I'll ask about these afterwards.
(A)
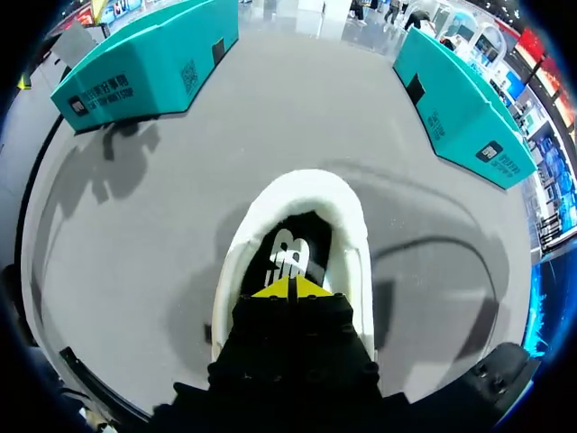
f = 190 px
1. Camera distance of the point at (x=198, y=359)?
12.6 cm
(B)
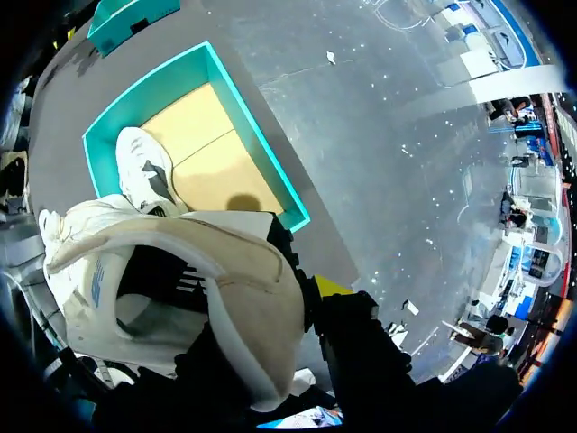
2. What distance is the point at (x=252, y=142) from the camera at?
30.3 cm
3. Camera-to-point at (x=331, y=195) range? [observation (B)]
130.3 cm
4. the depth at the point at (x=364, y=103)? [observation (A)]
26.4 cm
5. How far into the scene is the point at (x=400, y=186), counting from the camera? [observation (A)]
21.6 cm
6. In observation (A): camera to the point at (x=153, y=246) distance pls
15.9 cm
